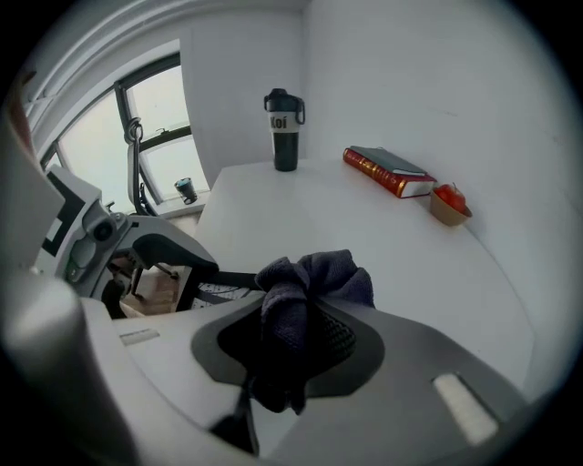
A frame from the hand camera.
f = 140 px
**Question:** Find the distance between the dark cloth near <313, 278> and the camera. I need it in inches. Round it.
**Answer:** Approx. 4 inches

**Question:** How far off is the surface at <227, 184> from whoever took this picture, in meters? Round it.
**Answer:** Approx. 0.33 meters

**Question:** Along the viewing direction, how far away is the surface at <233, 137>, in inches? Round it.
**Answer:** Approx. 44 inches

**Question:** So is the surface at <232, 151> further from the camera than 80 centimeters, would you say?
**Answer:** Yes

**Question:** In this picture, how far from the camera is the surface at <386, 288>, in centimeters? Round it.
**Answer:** Approx. 14 centimeters

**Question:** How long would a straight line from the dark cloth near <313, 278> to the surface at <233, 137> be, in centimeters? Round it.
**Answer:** Approx. 149 centimeters

